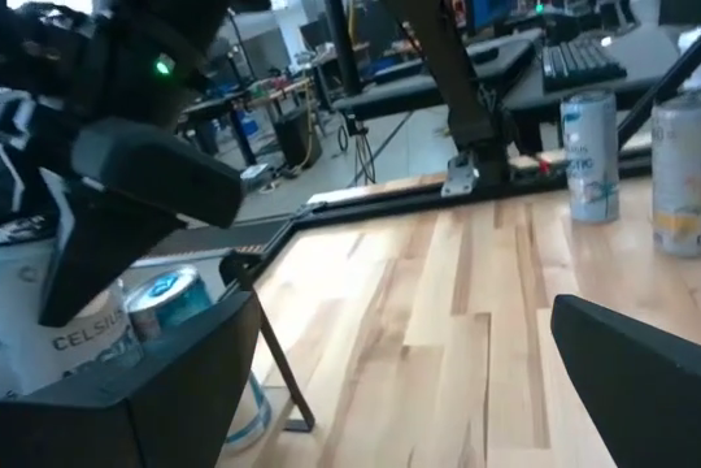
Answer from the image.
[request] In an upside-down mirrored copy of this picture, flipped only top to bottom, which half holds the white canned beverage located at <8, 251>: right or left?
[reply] Left.
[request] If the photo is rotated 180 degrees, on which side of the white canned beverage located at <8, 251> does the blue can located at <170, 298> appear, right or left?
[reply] Left.
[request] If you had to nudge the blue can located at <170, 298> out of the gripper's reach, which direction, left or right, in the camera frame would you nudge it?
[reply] Left.
